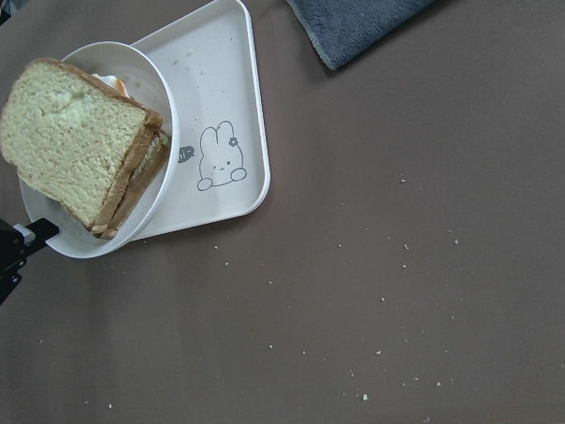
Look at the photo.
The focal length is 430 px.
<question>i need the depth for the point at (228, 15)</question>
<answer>436 millimeters</answer>
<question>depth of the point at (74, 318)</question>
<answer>516 millimeters</answer>
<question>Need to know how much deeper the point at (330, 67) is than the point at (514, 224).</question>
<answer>72 millimeters</answer>
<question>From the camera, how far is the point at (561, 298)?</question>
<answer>276 millimeters</answer>
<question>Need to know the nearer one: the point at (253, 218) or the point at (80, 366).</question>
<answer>The point at (253, 218)</answer>
